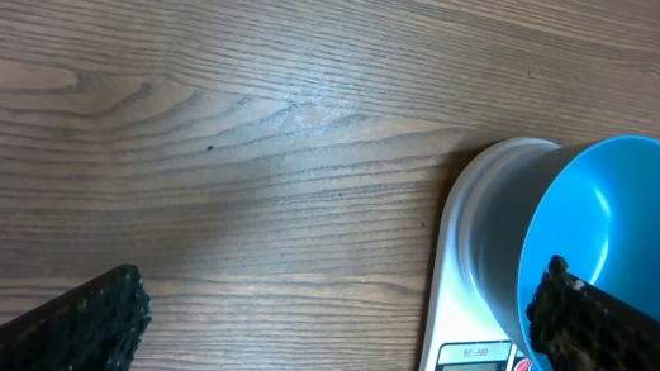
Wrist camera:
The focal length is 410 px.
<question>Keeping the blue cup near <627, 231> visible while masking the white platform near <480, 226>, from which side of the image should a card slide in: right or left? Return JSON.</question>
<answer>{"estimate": "left"}</answer>
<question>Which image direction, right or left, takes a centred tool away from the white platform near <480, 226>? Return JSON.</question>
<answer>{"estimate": "left"}</answer>
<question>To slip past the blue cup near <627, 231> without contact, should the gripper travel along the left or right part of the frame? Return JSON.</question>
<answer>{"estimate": "left"}</answer>
